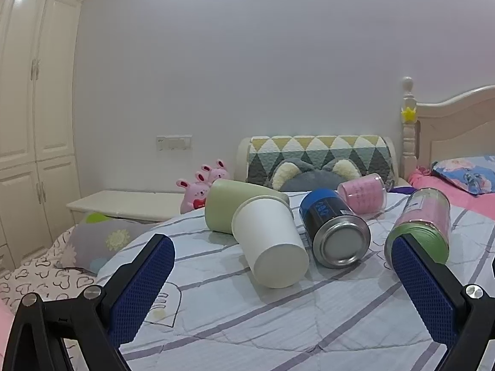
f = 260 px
Camera distance of the blue metal can-like cup @ (338,234) in m? Round it. -> Around 0.26 metres.
How much is the width of the white cup @ (264,230) in m? Round it. -> Around 0.05 metres.
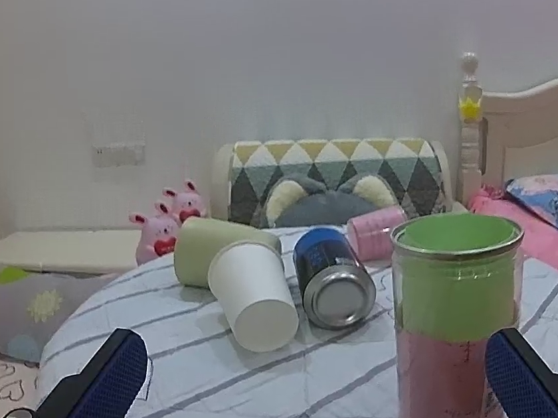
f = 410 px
Camera distance of the white paper cup @ (246,275) in m? Round it. -> Around 0.33 metres.
How much is the width of the white paper cup @ (246,275) in m? Round it. -> Around 0.06 metres.
